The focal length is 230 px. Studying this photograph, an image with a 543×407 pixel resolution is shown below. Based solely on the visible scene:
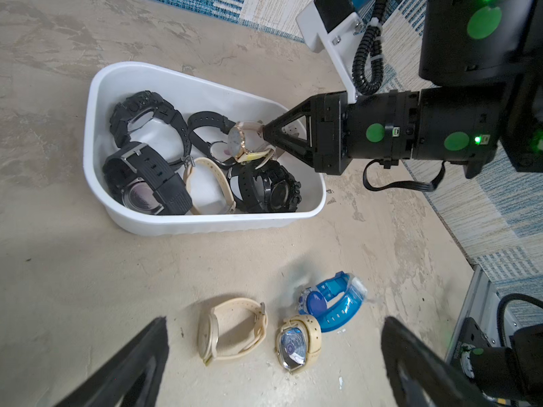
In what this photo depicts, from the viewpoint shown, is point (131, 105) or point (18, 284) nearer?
point (18, 284)

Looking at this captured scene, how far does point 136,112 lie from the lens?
0.713ft

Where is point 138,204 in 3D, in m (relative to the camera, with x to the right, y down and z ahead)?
(-0.120, 0.000, 0.211)

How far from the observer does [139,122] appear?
0.241m

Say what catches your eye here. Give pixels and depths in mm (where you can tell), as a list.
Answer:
- blue watch (332,301)
- white storage box (208,222): 192 mm
- small beige watch (298,343): 225 mm
- cream watch (232,328): 225 mm
- rose-gold watch (240,142): 254 mm

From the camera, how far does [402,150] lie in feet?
0.631

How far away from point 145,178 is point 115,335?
4.63 inches

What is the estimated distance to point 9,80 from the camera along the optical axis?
0.219m

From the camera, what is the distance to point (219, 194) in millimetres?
279

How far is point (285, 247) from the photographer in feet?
0.968

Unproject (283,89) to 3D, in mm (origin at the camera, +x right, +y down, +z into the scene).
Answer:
(25, -218, 457)

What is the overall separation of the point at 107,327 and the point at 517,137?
33.1 cm

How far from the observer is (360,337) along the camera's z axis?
293 mm

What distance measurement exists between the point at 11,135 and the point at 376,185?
1.731 ft

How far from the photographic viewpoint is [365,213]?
1.360ft

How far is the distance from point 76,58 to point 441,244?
2.321 feet

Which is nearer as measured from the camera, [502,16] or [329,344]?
[502,16]

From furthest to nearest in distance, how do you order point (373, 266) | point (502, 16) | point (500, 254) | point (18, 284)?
point (500, 254) → point (373, 266) → point (18, 284) → point (502, 16)
